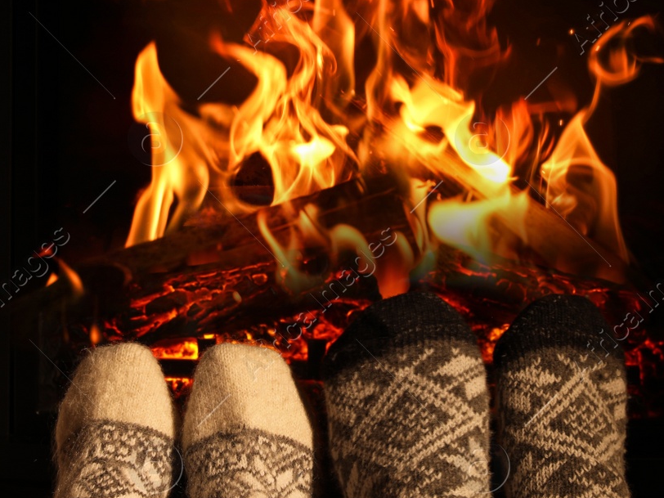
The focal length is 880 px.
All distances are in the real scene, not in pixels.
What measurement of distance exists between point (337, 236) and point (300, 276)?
0.22ft

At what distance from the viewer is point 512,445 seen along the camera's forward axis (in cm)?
91

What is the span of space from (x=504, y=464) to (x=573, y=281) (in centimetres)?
28

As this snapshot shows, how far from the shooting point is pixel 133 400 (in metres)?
0.91

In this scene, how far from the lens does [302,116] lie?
3.66ft

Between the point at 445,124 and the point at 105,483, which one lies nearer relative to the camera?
the point at 105,483

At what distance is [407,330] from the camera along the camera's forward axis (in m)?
0.93

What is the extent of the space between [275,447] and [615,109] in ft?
1.94

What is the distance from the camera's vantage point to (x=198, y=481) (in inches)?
34.6

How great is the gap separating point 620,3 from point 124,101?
0.62 meters

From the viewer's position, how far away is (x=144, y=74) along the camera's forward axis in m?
1.10

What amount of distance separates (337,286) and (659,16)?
0.51 meters

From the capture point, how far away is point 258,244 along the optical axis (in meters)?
1.11

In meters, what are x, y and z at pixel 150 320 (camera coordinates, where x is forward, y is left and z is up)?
(1.10, 0.23, -0.09)

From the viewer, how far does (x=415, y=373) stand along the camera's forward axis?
3.02ft

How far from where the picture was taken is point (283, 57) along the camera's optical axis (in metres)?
1.11

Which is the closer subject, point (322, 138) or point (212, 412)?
point (212, 412)

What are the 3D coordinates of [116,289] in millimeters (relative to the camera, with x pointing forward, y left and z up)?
(1099, 272, -51)

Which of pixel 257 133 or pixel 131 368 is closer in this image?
pixel 131 368

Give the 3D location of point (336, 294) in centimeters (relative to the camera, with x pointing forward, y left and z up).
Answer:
(110, -1, -6)

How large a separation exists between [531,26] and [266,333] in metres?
0.50
